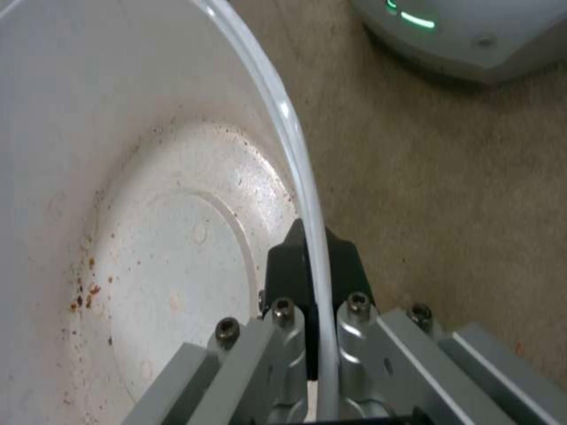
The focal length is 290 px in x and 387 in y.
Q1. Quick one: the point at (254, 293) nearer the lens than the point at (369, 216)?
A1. yes

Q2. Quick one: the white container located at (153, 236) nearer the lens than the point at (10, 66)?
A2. no

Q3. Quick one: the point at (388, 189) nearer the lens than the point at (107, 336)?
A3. no

